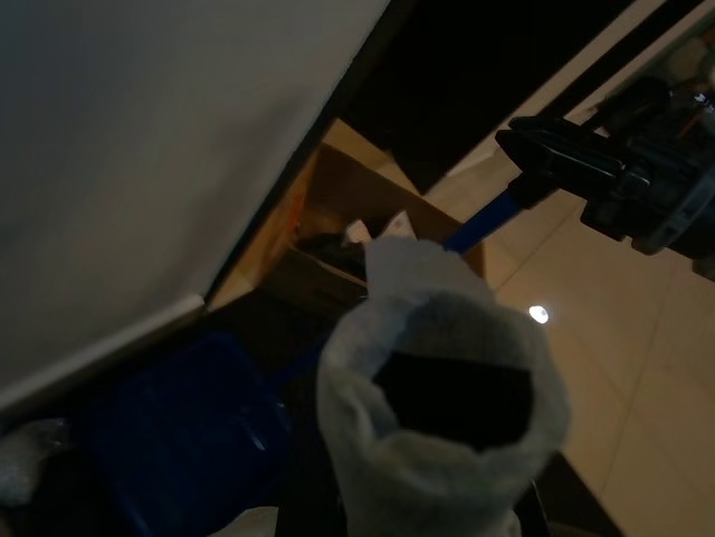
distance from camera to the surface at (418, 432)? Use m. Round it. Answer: Around 0.09 m.
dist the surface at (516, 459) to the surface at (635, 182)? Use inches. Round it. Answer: Around 11 in.
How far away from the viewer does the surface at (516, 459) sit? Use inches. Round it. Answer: Around 3 in.
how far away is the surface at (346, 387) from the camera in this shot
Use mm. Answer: Around 89 mm.
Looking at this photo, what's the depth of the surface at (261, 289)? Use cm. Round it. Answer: Around 88 cm.
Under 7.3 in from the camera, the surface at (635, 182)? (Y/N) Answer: N.
